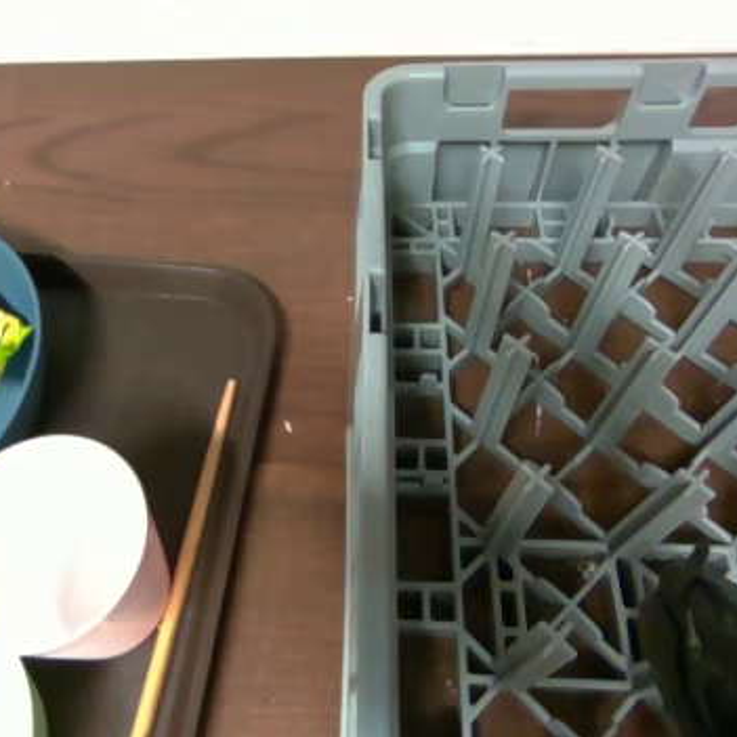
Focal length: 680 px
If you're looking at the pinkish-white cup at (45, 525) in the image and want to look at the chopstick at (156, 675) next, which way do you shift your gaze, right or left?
right
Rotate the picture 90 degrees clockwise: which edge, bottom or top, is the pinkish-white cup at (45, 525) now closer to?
top
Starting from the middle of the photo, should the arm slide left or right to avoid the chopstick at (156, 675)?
right
